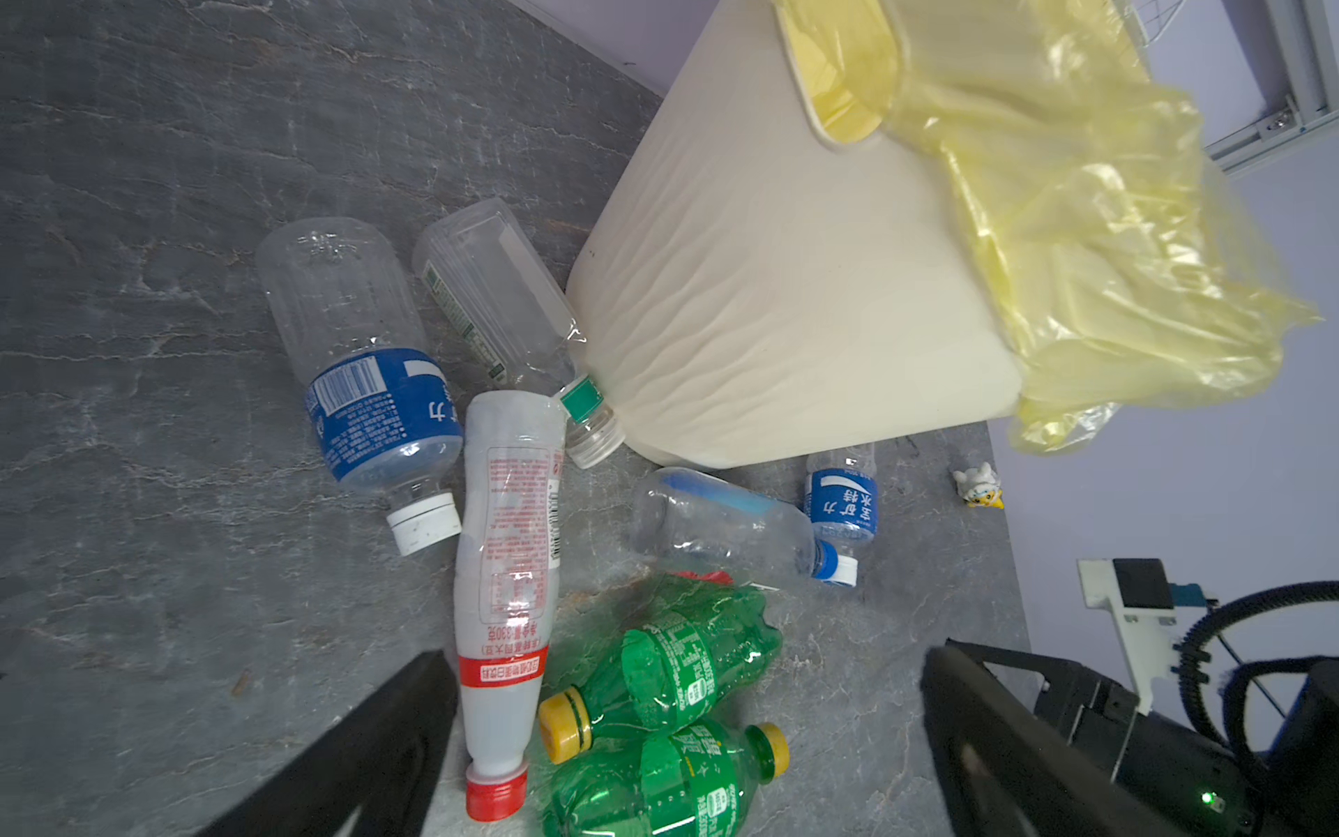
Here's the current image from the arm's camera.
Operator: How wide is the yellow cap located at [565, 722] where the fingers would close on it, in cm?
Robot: 2.6 centimeters.
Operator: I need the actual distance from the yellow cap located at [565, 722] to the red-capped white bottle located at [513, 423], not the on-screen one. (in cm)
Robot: 15.2 centimeters.
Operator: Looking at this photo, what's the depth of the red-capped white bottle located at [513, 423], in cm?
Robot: 25.7 centimeters.
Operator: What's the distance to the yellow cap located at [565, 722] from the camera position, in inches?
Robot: 9.9 inches.
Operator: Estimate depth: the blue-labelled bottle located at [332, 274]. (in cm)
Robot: 22.8 centimeters.
